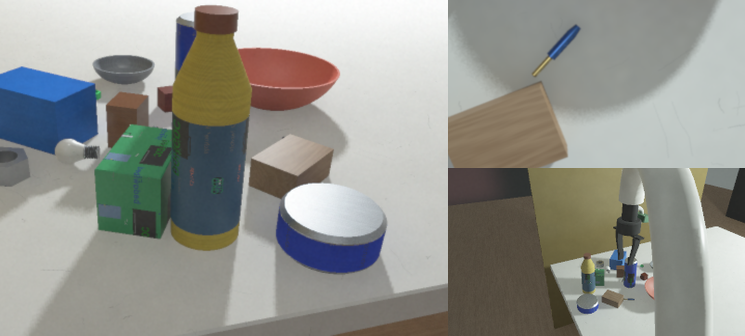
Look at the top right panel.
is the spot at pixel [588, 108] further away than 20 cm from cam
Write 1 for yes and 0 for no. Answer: 1
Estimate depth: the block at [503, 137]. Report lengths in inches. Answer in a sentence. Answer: The block at [503, 137] sits 12.3 in from the camera.
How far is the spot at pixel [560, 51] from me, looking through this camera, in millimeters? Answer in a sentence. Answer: The estimated depth of the spot at pixel [560, 51] from the camera is 331 mm.
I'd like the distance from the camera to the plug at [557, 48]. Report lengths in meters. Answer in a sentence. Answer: The depth of the plug at [557, 48] is 0.330 m.
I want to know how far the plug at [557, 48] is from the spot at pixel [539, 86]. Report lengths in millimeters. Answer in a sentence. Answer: A straight line from the plug at [557, 48] to the spot at pixel [539, 86] would be 31 mm long.
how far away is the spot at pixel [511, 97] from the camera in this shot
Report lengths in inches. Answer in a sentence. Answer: Relative to the camera, the spot at pixel [511, 97] sits at a depth of 12.3 in.
